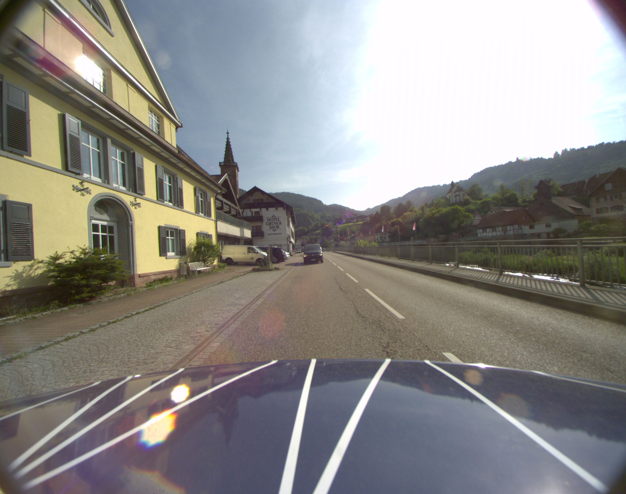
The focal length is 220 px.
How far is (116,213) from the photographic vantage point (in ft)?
30.1

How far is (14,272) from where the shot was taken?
5.73 metres

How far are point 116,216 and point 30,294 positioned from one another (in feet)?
13.7

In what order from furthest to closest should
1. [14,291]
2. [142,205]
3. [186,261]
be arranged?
[186,261], [142,205], [14,291]

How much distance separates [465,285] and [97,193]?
13.7 meters

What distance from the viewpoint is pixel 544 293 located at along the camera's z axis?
19.5 feet

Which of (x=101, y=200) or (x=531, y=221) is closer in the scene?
(x=101, y=200)

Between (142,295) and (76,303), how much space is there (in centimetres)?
216

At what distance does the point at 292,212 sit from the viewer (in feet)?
152

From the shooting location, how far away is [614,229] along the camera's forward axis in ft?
143

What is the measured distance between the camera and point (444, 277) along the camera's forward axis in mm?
9271

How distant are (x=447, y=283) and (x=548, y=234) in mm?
65834

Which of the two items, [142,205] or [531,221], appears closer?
[142,205]

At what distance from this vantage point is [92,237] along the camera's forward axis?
8.36 metres

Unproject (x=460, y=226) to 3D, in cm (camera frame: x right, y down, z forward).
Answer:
(5267, -830, 7891)

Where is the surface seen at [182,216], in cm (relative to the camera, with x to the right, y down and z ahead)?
(-801, -198, 1341)

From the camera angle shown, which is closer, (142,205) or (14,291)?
(14,291)

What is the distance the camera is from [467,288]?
7561 mm

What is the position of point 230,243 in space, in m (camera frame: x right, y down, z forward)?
(-10.28, -0.78, 27.05)

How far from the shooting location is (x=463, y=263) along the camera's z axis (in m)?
10.0

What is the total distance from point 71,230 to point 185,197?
23.3 ft

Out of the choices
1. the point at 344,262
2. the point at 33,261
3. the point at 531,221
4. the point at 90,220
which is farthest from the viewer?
the point at 531,221

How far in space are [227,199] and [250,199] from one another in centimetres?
1326
